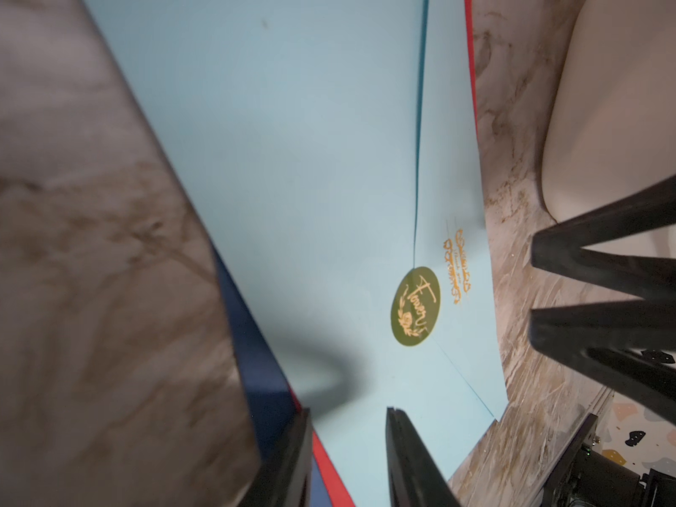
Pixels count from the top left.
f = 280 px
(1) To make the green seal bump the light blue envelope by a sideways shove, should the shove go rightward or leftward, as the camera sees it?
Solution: leftward
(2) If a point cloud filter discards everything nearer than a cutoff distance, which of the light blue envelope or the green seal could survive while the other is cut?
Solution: the green seal
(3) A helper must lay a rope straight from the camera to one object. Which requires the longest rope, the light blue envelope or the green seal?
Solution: the green seal
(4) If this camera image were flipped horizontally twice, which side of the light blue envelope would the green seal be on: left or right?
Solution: right
